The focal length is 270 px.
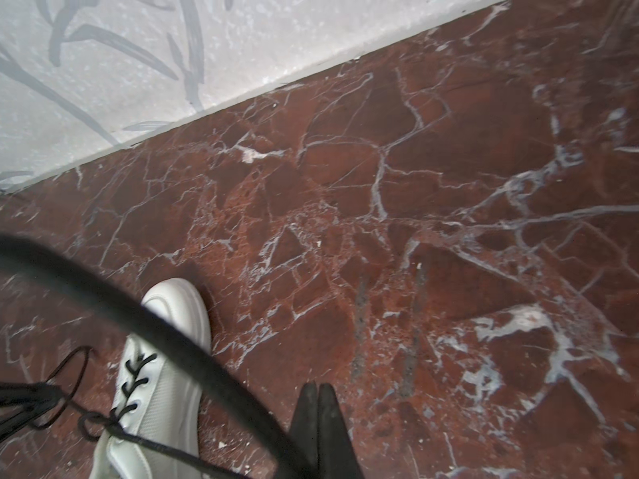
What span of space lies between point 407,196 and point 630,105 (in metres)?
0.195

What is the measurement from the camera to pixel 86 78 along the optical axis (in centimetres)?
41.6

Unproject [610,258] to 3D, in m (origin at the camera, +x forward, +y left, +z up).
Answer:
(0.209, -0.220, -0.013)

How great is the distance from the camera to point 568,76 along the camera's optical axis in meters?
0.265

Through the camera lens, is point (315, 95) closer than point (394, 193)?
No

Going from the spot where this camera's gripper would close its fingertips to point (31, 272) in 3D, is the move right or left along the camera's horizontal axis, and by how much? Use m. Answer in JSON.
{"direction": "left", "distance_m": 0.040}

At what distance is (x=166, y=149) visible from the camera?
439 millimetres

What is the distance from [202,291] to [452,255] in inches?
10.81

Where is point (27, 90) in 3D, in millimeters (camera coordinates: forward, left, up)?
(425, 469, 225)

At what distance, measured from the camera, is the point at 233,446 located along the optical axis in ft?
0.826

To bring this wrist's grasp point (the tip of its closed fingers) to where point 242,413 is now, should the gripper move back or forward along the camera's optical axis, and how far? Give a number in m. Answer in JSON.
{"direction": "back", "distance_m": 0.039}

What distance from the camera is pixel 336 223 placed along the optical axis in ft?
0.962

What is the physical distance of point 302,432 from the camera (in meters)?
0.069

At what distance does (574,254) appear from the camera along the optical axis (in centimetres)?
21.7

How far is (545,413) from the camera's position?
0.628 feet

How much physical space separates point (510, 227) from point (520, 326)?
7.8cm

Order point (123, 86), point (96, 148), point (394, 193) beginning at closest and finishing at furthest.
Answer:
point (394, 193) → point (123, 86) → point (96, 148)

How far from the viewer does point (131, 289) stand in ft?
1.188

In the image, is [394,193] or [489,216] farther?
[394,193]

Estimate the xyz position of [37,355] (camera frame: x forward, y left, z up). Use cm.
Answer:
(38.1, 40.9, -15.7)

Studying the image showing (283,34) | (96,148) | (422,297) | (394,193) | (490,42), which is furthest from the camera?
(96,148)

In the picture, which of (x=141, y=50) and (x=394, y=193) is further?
(x=141, y=50)

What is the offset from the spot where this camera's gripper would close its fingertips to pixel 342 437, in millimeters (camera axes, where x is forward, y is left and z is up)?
(-26, -9, 5)

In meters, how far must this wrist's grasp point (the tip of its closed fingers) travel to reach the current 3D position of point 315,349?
0.169

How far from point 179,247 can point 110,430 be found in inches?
7.83

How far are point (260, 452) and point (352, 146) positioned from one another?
0.307 m

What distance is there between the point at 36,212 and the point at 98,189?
0.553 feet
